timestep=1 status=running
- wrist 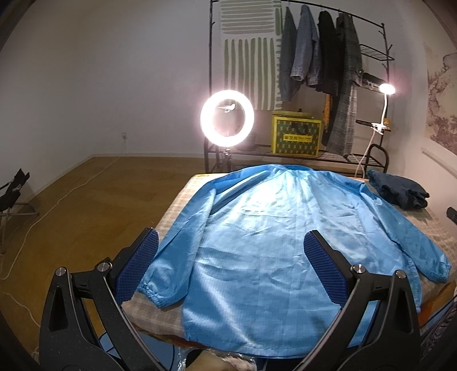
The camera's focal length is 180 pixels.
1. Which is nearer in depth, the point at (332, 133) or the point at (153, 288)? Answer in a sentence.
The point at (153, 288) is the nearer one.
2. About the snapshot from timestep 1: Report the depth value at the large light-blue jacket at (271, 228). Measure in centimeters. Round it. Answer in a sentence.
I'd say 47 cm.
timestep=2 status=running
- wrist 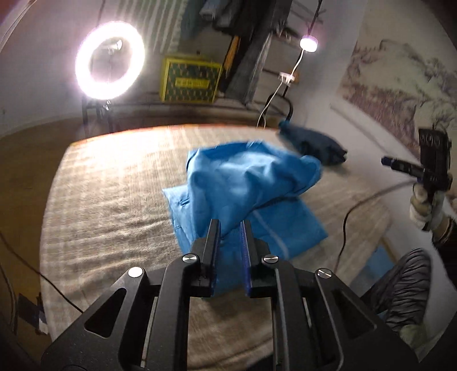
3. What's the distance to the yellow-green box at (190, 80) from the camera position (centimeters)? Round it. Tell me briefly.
90 cm from the camera.
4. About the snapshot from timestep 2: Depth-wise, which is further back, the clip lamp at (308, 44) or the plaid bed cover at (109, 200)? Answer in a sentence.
I'd go with the clip lamp.
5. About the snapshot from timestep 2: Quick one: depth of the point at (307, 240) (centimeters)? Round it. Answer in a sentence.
Its depth is about 33 cm.
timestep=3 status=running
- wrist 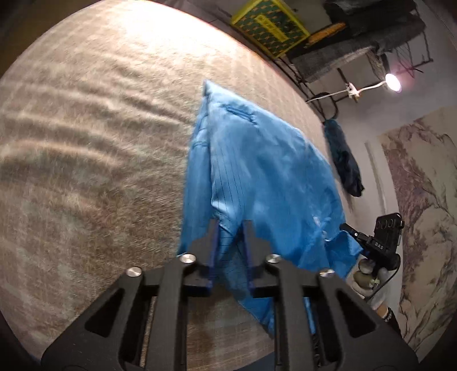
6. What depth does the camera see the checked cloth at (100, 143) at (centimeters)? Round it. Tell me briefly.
Close to 12 cm.
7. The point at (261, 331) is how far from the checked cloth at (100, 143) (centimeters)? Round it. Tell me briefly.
Close to 28 cm.
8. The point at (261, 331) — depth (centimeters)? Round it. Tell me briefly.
Roughly 17 cm from the viewpoint.
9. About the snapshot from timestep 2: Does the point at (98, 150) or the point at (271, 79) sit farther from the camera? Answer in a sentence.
The point at (271, 79), it's more distant.
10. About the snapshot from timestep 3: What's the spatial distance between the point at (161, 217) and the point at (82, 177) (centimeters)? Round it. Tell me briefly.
Looks like 8 cm.
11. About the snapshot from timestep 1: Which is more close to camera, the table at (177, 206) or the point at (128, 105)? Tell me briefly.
Going with the table at (177, 206).
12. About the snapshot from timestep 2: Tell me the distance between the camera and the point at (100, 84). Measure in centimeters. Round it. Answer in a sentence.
The point at (100, 84) sits about 37 cm away.
